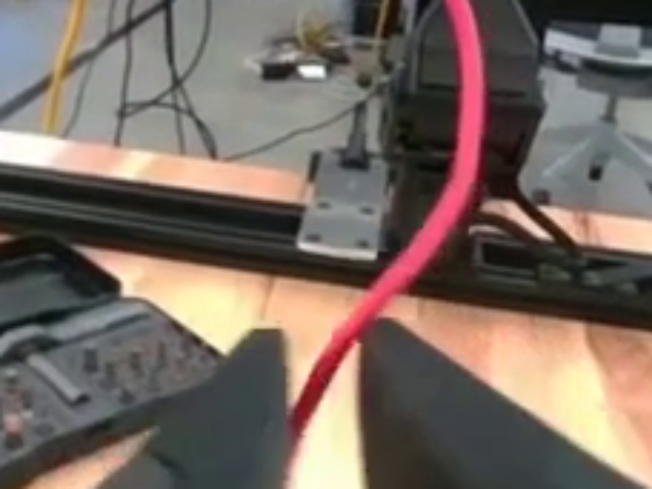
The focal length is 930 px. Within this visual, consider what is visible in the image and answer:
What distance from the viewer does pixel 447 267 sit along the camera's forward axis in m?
0.587

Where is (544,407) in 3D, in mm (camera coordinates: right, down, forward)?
(112, 84, 495)

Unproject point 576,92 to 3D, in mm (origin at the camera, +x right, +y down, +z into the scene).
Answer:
(882, -543, 3363)

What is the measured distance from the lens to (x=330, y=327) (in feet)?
1.768

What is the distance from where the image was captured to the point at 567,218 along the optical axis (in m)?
0.725

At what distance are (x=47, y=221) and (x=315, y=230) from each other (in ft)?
0.574

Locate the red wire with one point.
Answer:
(470, 110)

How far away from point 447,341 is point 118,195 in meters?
0.248

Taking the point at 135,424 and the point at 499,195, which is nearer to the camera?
the point at 135,424

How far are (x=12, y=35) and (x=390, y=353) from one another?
3927mm

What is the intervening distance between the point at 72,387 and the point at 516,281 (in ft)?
0.937

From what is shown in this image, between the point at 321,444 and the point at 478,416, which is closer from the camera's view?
the point at 478,416

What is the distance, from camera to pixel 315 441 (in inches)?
17.50

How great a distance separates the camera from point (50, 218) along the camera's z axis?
0.592 metres

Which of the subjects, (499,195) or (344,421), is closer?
(344,421)

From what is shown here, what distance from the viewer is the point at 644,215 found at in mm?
2744

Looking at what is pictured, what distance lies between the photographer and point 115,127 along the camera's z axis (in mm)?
2898

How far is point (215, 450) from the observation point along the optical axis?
71mm
